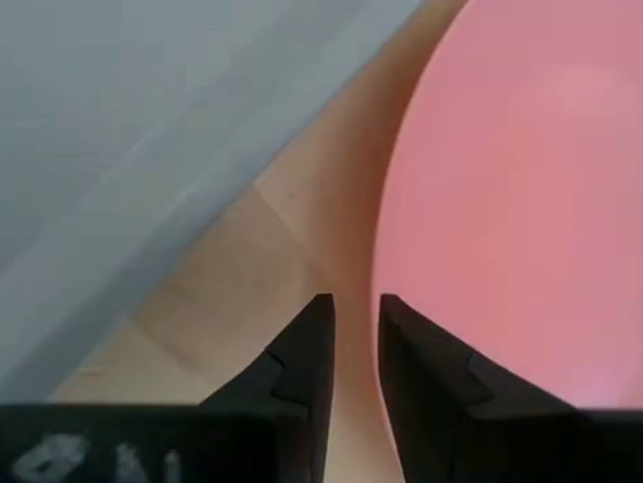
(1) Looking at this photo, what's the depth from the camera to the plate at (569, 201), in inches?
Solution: Maybe 6.3 inches.
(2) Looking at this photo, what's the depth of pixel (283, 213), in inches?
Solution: Maybe 4.9 inches.
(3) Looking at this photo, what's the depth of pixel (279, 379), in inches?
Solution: Maybe 2.5 inches.
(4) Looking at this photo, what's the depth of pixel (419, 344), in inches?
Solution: Maybe 3.1 inches.
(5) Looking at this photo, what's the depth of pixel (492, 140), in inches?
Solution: Maybe 5.6 inches.
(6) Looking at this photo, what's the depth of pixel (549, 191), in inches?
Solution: Maybe 6.1 inches.
